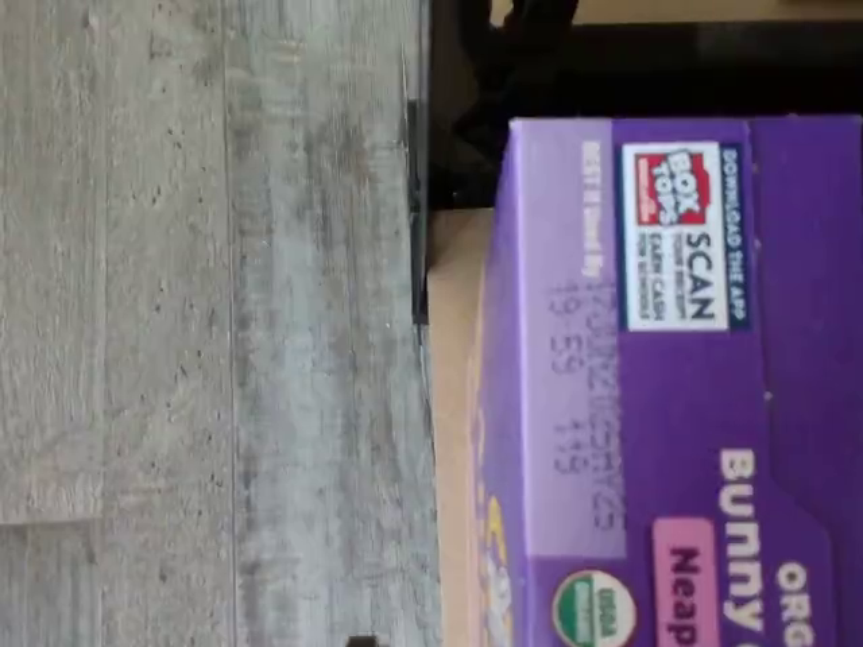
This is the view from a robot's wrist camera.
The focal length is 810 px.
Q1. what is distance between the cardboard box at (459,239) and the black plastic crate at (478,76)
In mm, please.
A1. 95 mm.

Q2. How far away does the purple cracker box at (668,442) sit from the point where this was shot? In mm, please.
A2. 101 mm.

